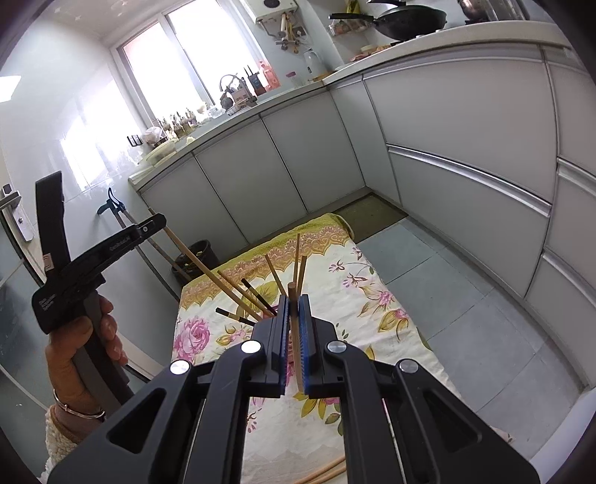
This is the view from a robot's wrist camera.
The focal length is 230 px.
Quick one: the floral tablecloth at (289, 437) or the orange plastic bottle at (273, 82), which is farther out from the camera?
the orange plastic bottle
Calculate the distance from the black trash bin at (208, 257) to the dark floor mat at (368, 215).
roughly 89.9 cm
